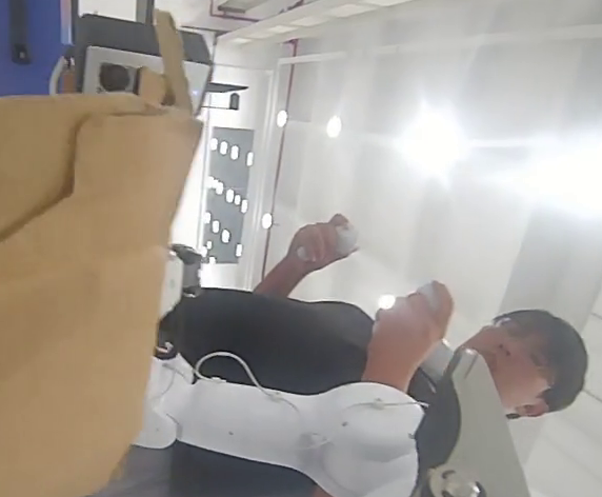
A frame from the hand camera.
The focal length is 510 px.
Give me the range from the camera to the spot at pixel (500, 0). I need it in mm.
The spot at pixel (500, 0) has a depth from the camera of 5860 mm.
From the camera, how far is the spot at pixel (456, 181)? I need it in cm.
The spot at pixel (456, 181) is at a depth of 594.2 cm.
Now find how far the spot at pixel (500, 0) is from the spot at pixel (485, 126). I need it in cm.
As the crow flies, the spot at pixel (485, 126) to the spot at pixel (500, 0) is 125.8 cm.
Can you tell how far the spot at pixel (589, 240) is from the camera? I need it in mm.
The spot at pixel (589, 240) sits 4957 mm from the camera.
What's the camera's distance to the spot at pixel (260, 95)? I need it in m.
The z-distance from the camera to the spot at pixel (260, 95) is 7.976 m.
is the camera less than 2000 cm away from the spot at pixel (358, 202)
Yep.
